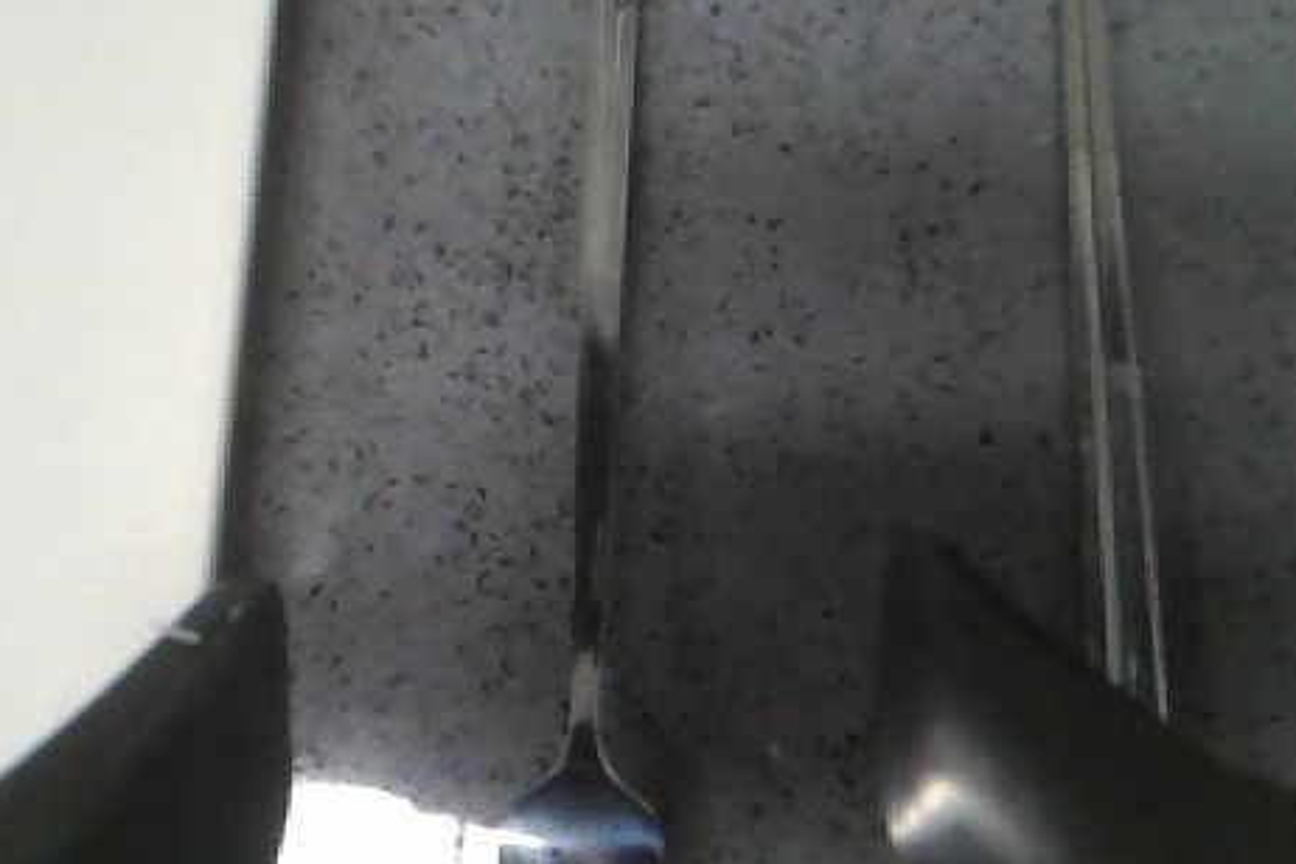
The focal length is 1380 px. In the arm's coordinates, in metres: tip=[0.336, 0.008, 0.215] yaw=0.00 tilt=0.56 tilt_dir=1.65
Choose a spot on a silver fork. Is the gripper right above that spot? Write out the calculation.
Silver fork: at (579, 842)
Spot straight below the gripper: (632, 632)
Gap right in the image ≈ -0.009 m
Gap up in the image ≈ -0.031 m
Image right, in the arm's axes = (cos(yaw), sin(yaw)) = (cos(0.00), sin(0.00)) = (1.000, 0.000)
Image up, in the arm's axes = (-sin(yaw), cos(yaw)) = (0.000, 1.000)
Move = gap right × image right + gap up × image up = -0.009 × (1.000, 0.000) + (-0.031) × (0.000, 1.000) = (-0.009, -0.031) m
New position = tip + move = (0.336, 0.008) + (-0.009, -0.031) = (0.327, -0.023) m
Length of the move = √((-0.009)² + (-0.031)²) = 0.032 m
Lined up (within 0.02 m)? 0.032 ≥ 0.02, so no
